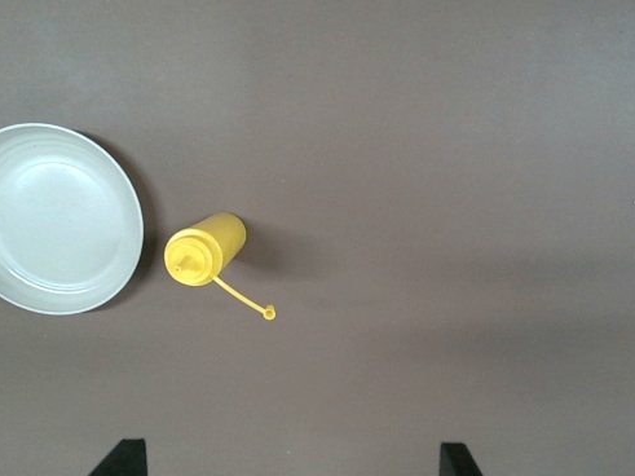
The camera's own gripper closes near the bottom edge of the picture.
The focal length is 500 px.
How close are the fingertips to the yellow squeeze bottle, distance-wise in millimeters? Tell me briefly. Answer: Around 259 millimetres, I'd say.
